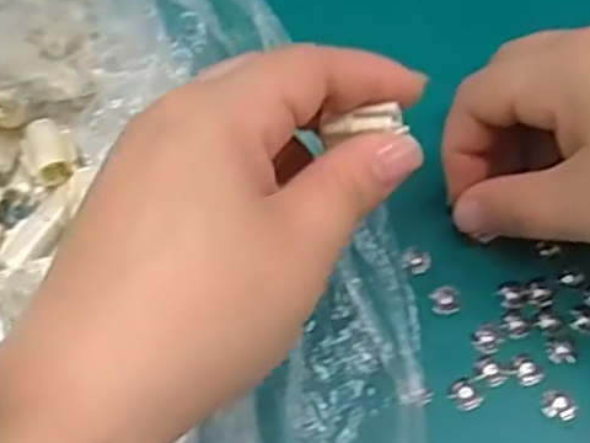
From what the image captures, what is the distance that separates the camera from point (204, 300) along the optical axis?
17.6 centimetres

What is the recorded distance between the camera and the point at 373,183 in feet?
0.725

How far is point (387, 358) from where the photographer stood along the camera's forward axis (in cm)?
26.9

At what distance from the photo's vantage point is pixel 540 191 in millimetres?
266

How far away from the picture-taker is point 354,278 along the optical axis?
0.278m

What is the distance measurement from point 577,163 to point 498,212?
34 mm

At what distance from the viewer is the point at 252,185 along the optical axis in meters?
0.192

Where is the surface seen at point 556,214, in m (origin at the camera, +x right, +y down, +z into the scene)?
(0.082, -0.002, 0.263)

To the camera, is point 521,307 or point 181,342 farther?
point 521,307

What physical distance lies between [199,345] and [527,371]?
0.145 m

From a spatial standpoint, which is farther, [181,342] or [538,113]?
[538,113]

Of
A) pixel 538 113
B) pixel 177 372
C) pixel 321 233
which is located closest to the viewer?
pixel 177 372

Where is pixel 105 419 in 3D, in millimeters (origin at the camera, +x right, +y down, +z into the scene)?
(-39, 41, 169)

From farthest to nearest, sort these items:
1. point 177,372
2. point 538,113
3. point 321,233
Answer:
point 538,113 → point 321,233 → point 177,372

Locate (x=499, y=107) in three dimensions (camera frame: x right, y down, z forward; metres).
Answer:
(0.066, -0.037, 0.271)

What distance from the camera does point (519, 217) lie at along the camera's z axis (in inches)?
10.77

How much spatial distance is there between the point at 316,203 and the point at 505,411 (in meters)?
0.115

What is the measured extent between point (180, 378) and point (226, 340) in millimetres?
13

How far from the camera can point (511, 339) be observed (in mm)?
287

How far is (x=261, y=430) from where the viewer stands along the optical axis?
0.859 feet

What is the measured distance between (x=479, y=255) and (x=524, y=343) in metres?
0.036

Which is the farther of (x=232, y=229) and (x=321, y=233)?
(x=321, y=233)

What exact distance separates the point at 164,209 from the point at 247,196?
21 mm
